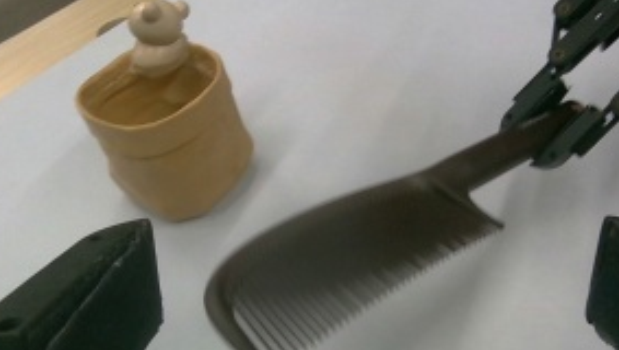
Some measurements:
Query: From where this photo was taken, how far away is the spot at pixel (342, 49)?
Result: 40.3 cm
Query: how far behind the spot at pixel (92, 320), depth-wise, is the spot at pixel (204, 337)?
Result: 16.7 cm
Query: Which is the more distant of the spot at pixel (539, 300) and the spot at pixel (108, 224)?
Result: the spot at pixel (108, 224)
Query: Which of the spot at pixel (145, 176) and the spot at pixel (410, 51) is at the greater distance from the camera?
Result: the spot at pixel (410, 51)
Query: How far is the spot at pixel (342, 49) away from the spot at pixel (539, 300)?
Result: 25.2 cm
